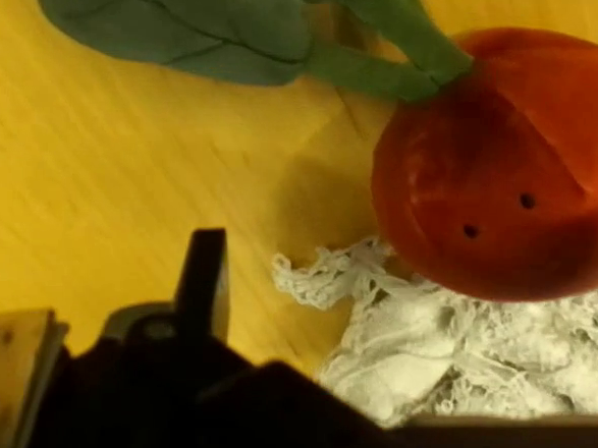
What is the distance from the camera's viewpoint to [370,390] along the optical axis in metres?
0.249

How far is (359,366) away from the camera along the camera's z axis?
25.1 centimetres

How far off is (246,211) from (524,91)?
0.393 feet

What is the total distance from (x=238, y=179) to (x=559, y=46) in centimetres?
11.5

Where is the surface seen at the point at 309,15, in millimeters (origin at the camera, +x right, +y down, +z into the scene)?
(3, -58, 206)

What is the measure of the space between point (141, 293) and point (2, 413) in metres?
0.193

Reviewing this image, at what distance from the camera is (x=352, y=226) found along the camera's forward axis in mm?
264

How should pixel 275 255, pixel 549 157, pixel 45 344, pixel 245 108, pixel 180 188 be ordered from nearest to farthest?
pixel 45 344, pixel 549 157, pixel 245 108, pixel 180 188, pixel 275 255

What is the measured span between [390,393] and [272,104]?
0.333 feet

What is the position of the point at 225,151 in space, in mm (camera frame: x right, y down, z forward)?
(-24, -24, 242)

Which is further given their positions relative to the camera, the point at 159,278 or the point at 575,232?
the point at 159,278

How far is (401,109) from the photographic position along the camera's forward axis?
18.4 cm

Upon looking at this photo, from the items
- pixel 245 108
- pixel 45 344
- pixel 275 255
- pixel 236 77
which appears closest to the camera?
pixel 45 344

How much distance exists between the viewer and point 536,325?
0.240 metres

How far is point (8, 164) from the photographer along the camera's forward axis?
0.244m

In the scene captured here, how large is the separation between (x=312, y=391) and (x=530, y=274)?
0.096 metres

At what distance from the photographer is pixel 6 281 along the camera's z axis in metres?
0.280

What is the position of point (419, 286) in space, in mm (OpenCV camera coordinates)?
(39, 20, 244)

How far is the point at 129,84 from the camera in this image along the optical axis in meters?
0.225

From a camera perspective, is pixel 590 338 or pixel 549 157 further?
pixel 590 338

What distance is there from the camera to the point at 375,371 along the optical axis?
0.249 m

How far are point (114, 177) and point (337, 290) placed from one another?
0.284 ft

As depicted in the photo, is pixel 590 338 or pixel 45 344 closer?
pixel 45 344
